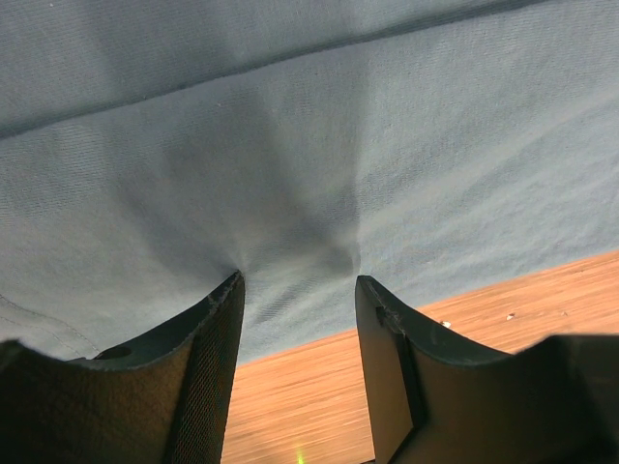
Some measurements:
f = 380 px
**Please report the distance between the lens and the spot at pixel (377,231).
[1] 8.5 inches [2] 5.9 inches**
2

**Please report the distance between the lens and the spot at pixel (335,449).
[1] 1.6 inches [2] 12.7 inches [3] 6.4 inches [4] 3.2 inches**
2

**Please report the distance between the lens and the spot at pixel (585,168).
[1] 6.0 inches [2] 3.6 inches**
1

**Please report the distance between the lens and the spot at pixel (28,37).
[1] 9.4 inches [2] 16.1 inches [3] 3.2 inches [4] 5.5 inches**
3

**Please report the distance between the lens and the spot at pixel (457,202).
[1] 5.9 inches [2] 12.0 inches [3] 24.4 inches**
1

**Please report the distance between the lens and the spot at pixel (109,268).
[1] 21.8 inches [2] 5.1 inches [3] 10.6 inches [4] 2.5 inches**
2

